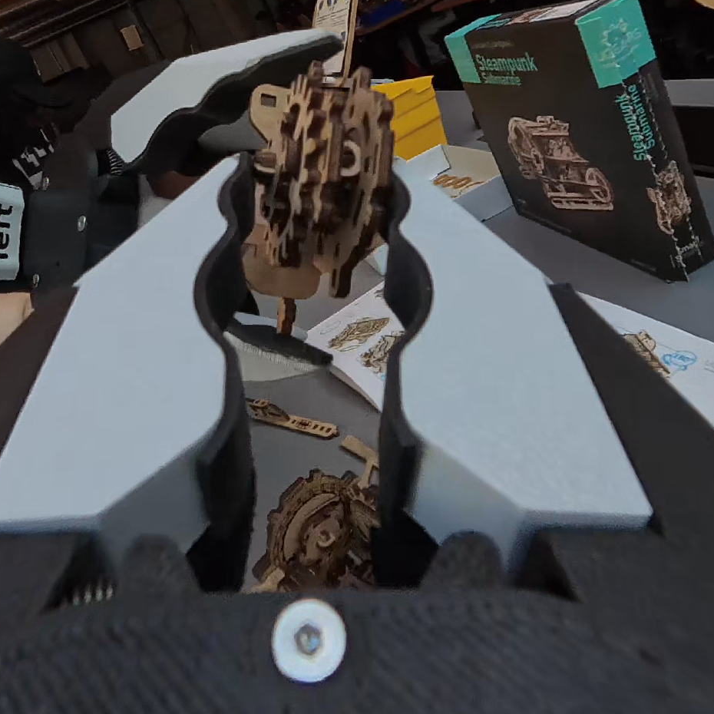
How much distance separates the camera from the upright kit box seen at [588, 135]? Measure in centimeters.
The camera is 36.0 cm from the upright kit box seen at [588, 135].

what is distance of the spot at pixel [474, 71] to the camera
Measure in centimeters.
Around 44.7 cm.

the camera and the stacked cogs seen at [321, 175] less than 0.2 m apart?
Yes

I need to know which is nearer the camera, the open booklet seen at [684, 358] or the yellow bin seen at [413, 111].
The open booklet, it seems.

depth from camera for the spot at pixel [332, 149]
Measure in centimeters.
That's 11.4 cm.

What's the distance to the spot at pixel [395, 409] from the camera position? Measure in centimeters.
It's 7.9 cm away.

